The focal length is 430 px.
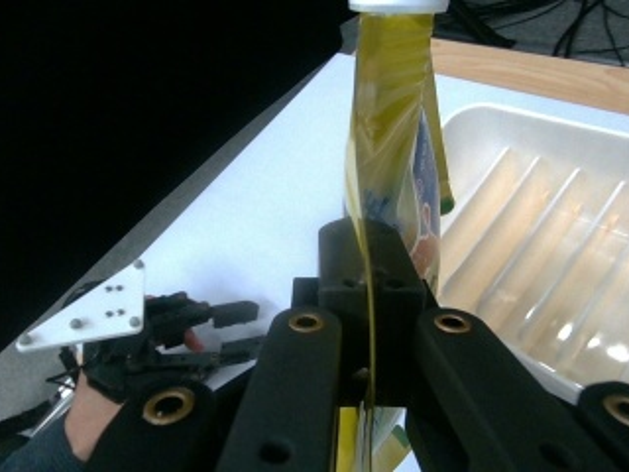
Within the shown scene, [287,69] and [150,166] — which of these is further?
[287,69]

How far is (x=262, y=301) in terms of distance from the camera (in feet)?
1.37

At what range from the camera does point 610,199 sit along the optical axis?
28.6 centimetres

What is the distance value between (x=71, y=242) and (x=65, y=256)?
1.60 inches

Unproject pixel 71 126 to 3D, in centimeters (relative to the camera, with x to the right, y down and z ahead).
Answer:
(-52.5, -23.6, 91.5)

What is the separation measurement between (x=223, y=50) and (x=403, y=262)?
1.17 m

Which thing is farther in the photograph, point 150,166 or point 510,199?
point 150,166

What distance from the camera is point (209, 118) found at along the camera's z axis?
3.790 feet

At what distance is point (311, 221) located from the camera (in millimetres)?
450

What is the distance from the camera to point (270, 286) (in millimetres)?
424

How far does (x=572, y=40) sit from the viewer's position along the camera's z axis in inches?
51.83

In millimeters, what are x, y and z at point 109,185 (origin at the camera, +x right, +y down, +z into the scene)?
(-498, -122, 1030)

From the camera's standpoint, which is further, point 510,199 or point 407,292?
point 510,199

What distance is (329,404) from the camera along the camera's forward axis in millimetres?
55

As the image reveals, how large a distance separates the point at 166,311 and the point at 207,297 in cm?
9.0

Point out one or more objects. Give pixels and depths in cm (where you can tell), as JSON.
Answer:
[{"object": "thin yellow pouch", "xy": [388, 138]}, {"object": "tray", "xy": [586, 295], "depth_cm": 30.0}]

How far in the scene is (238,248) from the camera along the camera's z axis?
18.47 inches

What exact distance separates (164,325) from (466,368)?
328mm
